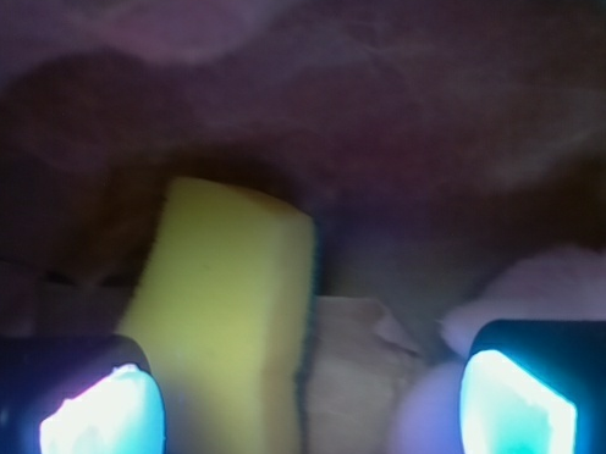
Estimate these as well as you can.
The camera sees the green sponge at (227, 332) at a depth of 0.076 m.
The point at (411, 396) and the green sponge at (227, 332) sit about 0.038 m from each other.
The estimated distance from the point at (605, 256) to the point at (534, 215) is 0.021 m.
